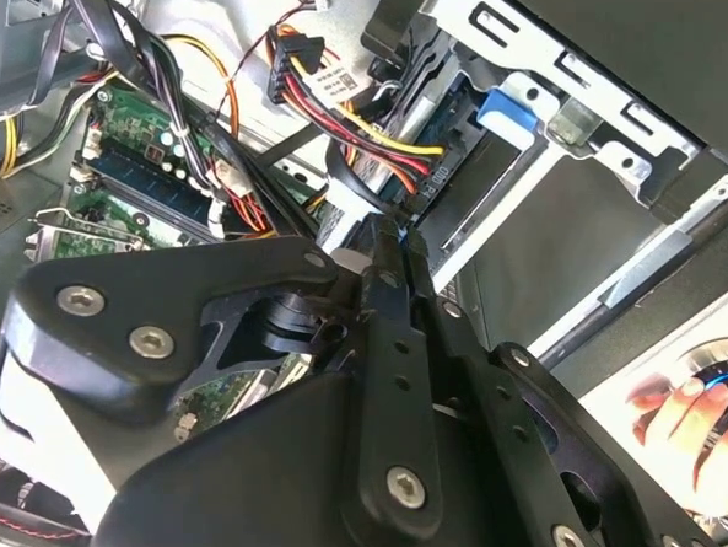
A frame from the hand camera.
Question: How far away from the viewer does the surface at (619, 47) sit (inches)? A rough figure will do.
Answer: 4 in

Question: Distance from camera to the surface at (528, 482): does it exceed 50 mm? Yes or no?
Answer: yes

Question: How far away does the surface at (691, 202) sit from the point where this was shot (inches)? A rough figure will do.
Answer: 5 in

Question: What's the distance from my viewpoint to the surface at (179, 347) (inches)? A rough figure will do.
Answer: 3 in

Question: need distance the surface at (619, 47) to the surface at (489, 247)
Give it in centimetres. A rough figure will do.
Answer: 19 cm

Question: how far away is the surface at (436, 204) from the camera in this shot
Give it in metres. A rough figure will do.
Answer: 0.16 m

